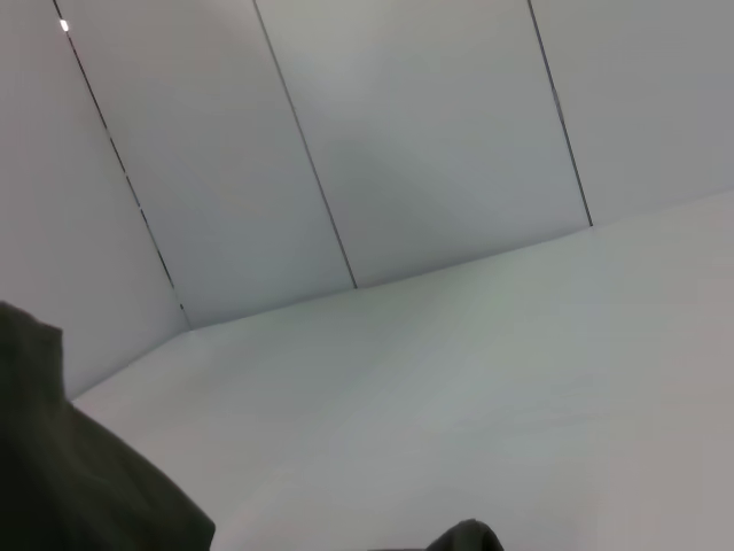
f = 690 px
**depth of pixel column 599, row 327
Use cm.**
63.2 cm

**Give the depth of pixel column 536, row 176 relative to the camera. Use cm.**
102.5 cm

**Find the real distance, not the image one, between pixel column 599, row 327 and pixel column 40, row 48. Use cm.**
106.5 cm

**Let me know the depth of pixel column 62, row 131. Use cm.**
121.8 cm

